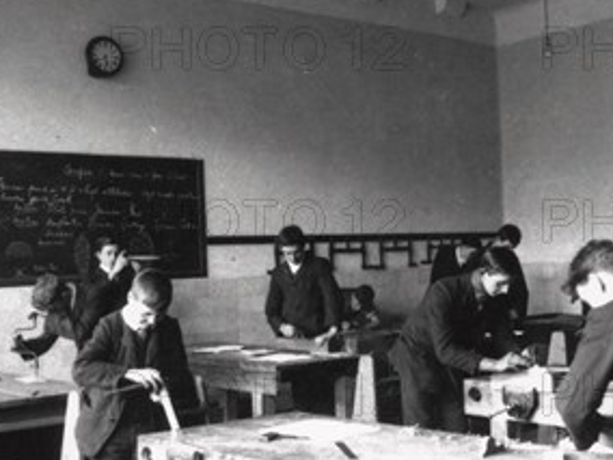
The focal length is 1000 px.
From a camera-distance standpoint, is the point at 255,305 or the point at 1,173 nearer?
the point at 1,173

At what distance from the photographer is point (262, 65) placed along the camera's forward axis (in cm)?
920

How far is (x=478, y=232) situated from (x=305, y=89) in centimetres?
271

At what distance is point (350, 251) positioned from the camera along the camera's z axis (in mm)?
9610

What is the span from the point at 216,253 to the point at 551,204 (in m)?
4.03

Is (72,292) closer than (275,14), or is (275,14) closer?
(72,292)

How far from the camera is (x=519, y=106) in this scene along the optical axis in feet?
36.3

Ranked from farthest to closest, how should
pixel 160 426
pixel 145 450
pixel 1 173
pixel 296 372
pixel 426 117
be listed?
1. pixel 426 117
2. pixel 1 173
3. pixel 296 372
4. pixel 160 426
5. pixel 145 450

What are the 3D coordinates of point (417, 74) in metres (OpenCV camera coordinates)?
(1.16, -1.62, 10.50)

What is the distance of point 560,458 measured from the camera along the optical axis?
10.0 feet

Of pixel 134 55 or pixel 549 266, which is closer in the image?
pixel 134 55

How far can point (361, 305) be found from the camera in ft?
29.0

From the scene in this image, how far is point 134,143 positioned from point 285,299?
181cm

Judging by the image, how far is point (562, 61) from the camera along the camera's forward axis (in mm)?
10632

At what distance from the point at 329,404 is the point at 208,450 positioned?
2.95 m

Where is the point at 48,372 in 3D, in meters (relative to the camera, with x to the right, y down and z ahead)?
(-1.96, 1.09, 7.57)

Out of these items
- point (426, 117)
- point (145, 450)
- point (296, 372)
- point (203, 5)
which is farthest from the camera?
point (426, 117)

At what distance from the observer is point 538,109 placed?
10879mm

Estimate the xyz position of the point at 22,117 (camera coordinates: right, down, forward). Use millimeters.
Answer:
(-2134, -839, 7598)

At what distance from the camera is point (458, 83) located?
10879mm

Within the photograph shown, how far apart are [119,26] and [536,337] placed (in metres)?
4.72

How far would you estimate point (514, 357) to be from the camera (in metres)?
5.14

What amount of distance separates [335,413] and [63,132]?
3.20m
